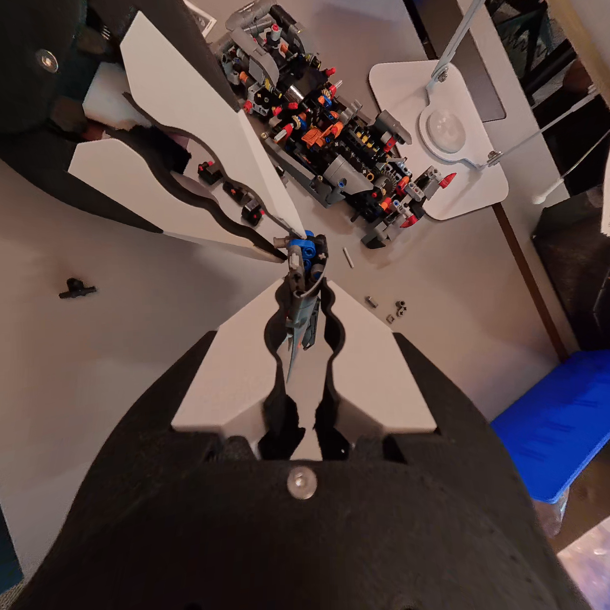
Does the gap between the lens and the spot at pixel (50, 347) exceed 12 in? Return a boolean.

false

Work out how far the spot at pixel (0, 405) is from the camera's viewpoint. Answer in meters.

Approximately 0.187 m.

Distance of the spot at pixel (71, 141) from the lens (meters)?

It's roughly 0.103 m from the lens.

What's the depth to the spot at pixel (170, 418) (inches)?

2.5 in, roughly.

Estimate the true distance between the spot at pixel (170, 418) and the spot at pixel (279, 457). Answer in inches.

Around 8.0 in.

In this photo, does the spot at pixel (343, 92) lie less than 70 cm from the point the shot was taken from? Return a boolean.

true

